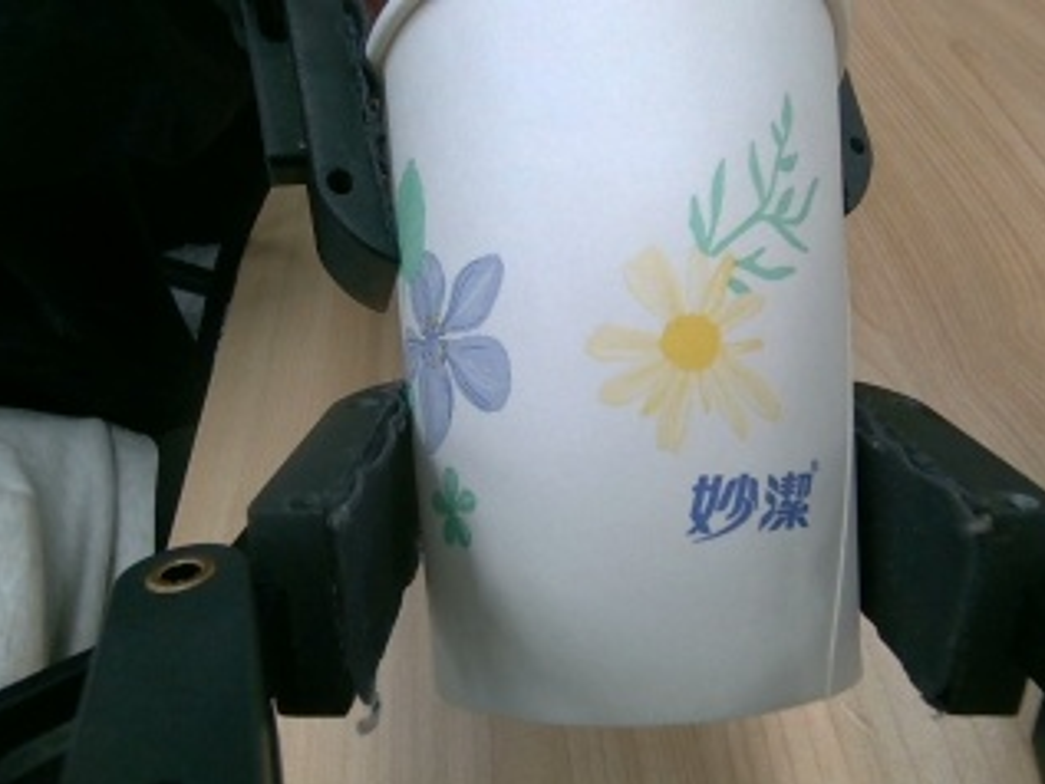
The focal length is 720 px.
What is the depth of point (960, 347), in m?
0.22
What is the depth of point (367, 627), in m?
0.08
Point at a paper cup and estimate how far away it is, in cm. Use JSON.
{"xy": [614, 130], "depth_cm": 7.6}
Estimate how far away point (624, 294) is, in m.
0.08
